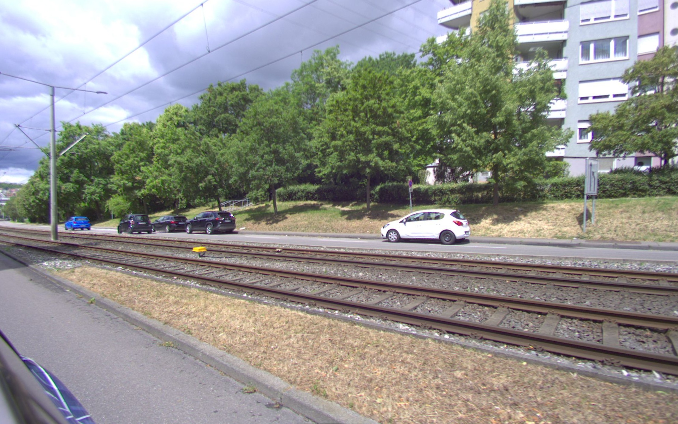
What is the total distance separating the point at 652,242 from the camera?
12759 mm

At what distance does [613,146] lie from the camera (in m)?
20.3

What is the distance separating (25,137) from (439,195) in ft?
90.9

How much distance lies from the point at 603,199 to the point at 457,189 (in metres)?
8.67

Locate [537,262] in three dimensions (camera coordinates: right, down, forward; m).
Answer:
(4.84, 1.20, 8.36)

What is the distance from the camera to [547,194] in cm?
2141

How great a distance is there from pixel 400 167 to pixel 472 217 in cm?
516

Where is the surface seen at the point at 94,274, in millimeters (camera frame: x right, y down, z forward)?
(-5542, 1429, 8167)

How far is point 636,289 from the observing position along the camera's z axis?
6.03 metres

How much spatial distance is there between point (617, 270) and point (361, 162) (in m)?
17.0

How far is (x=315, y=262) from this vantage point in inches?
413

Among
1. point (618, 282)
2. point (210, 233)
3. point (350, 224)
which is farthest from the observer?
point (210, 233)

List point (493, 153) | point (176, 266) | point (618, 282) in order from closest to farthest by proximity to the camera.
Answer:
point (618, 282) → point (176, 266) → point (493, 153)

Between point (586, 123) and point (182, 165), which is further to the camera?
point (182, 165)

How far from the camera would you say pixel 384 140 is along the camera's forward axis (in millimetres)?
21473

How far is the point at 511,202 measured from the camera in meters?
19.7

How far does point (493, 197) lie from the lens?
23203 millimetres

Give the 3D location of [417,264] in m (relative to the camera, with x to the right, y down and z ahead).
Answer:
(2.03, 1.27, 8.56)

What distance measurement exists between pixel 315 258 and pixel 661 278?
7863 mm

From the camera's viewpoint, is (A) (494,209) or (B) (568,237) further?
(A) (494,209)

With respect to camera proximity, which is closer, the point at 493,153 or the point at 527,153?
the point at 527,153

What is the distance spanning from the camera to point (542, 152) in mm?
16331

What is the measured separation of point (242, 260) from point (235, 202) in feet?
134
